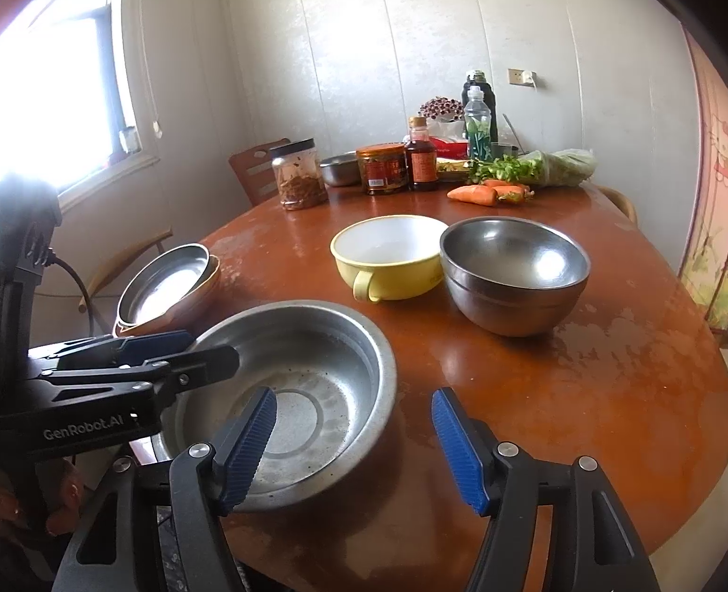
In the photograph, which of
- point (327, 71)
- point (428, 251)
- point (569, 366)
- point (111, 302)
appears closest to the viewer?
point (569, 366)

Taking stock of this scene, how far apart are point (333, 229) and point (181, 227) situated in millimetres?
1043

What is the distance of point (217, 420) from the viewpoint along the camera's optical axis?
0.165 m

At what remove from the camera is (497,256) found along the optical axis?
0.747 ft

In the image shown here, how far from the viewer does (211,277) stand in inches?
10.49

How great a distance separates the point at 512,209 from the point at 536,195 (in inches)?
4.98

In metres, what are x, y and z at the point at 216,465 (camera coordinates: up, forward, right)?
(-0.047, 0.064, -0.042)

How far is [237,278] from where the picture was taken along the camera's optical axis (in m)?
0.350

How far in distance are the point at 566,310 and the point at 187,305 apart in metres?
0.319

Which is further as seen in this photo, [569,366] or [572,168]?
[572,168]

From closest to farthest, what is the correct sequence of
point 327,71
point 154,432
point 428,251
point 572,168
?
point 154,432
point 428,251
point 572,168
point 327,71

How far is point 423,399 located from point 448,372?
2.8cm

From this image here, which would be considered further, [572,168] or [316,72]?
[316,72]

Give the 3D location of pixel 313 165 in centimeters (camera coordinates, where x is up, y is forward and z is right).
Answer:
(25.9, 53.0, -9.8)

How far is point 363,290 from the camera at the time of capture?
0.728 ft

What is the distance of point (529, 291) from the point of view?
0.146 metres

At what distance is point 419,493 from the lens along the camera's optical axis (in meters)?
0.122

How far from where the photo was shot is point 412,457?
0.458 ft

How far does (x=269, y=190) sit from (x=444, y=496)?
4.537 feet

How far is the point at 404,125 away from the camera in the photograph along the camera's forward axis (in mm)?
1137

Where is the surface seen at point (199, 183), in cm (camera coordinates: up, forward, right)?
(55.0, 115.0, -77.4)

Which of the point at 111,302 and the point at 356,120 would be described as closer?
the point at 111,302

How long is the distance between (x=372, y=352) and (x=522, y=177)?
0.509 meters
